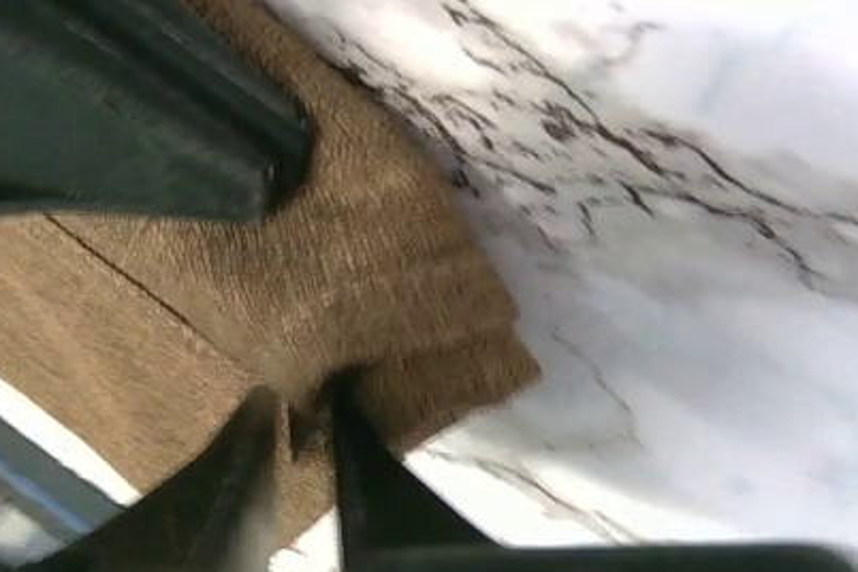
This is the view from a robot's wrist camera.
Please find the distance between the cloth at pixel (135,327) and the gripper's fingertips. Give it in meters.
0.043 meters
